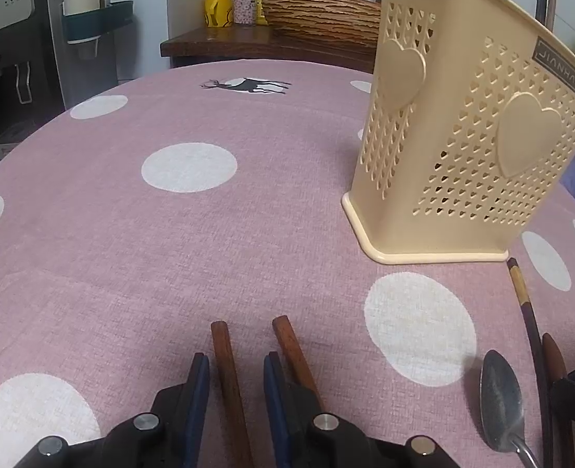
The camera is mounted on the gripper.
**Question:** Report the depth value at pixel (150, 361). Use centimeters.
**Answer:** In this image, the depth of pixel (150, 361) is roughly 11.8 centimeters.

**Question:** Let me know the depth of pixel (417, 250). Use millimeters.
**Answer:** The depth of pixel (417, 250) is 180 millimeters.

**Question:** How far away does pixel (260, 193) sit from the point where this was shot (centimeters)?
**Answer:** Pixel (260, 193) appears at a camera distance of 20.9 centimeters.

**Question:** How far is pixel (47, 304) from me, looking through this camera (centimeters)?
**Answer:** Pixel (47, 304) has a depth from the camera of 12.6 centimeters.

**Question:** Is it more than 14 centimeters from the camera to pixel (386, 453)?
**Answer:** No.

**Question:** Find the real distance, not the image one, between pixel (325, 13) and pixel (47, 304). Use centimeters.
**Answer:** The direct distance between pixel (325, 13) and pixel (47, 304) works out to 73.4 centimeters.

